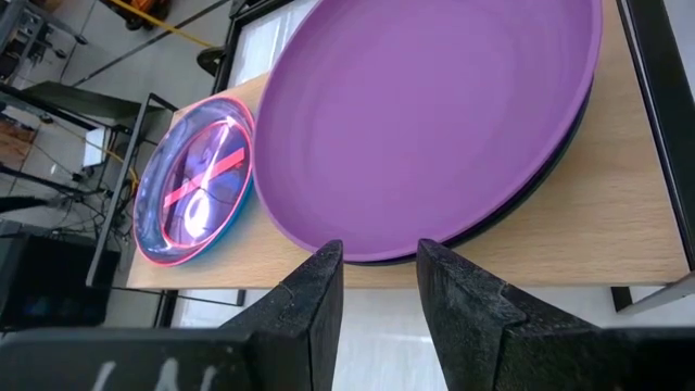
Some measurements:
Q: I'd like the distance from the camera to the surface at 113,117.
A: 2.4m
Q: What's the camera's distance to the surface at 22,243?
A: 1.8m
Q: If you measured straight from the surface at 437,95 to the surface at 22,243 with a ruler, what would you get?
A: 2.4m
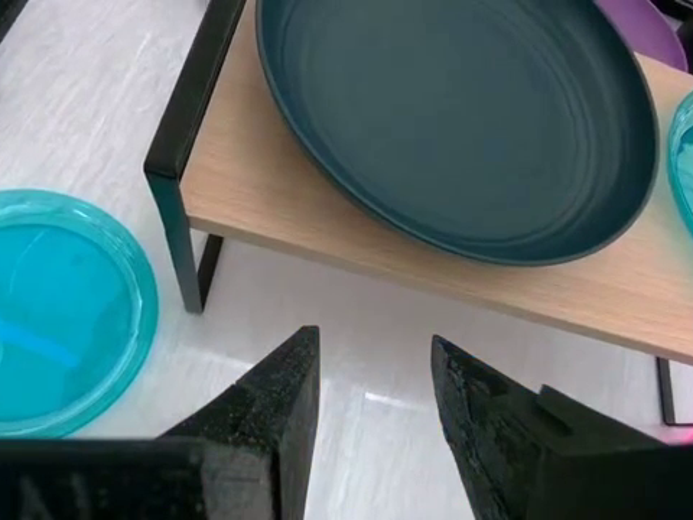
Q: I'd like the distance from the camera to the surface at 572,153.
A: 0.2m
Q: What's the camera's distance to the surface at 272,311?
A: 0.3m
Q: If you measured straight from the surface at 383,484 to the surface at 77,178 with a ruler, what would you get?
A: 0.3m
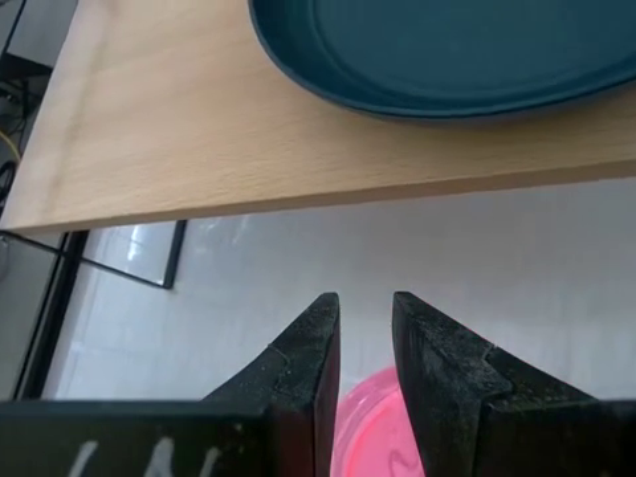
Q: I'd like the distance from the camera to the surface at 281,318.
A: 0.3m
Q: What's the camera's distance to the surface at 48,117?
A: 0.3m
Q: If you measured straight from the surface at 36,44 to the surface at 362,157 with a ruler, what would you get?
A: 3.1m
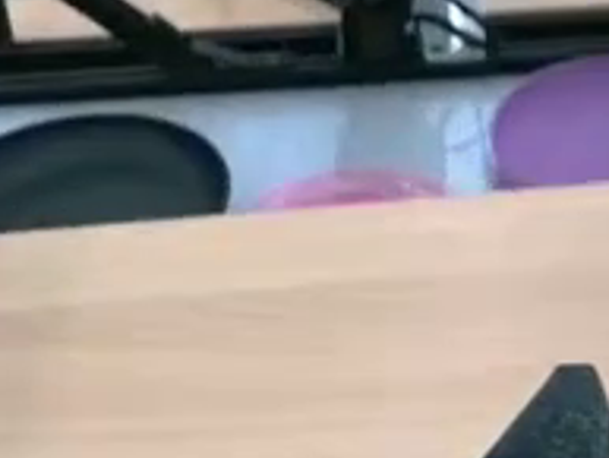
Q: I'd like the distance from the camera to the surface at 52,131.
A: 0.7m
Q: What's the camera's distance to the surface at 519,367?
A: 0.3m
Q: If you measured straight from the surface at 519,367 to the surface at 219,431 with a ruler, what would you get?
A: 0.1m
